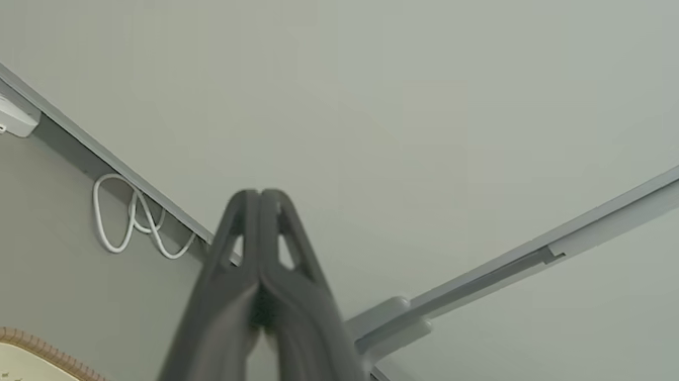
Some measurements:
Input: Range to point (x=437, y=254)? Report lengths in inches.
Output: 34.5 in.
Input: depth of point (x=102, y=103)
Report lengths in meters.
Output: 0.673 m.
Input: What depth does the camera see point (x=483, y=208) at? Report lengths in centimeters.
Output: 82.2 cm.
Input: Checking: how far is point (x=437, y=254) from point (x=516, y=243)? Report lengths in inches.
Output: 5.1 in.
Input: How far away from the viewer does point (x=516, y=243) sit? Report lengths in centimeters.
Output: 87.1 cm.
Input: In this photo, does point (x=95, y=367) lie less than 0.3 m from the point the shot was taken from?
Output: No.
